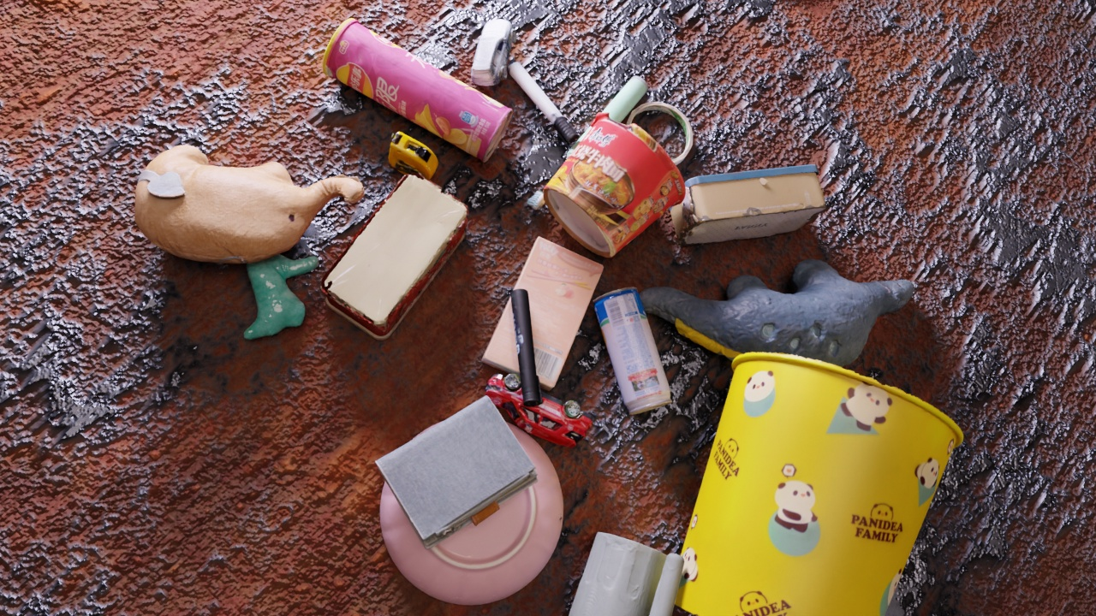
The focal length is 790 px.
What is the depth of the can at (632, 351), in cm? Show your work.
Edges: (614, 290), (652, 409)
Real size across the view ≈ 13.9 cm
Apparent size = √((652 − 614)² + (409 − 290)²) = 125 px
Distance = focal length × real size / apparent size = 790 × 13.9 / 125 = 87.8 cm
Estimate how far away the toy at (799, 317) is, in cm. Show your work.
Edges: (641, 291), (895, 310)
Real size across the view ≈ 29.3 cm
Apparent size = √((895 − 641)² + (310 − 291)²) = 255 px
Distance = focal length × real size / apparent size = 790 × 29.3 / 255 = 90.8 cm
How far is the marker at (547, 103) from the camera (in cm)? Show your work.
Edges: (510, 63), (575, 141)
Real size across the view ≈ 12.3 cm
Apparent size = √((575 − 510)² + (141 − 63)²) = 102 px
Distance = focal length × real size / apparent size = 790 × 12.3 / 102 = 95.3 cm
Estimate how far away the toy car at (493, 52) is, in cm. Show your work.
Edges: (497, 18), (486, 86)
Real size across the view ≈ 8.2 cm
Apparent size = √((497 − 486)² + (86 − 18)²) = 69 px
Distance = focal length × real size / apparent size = 790 × 8.2 / 69 = 93.9 cm
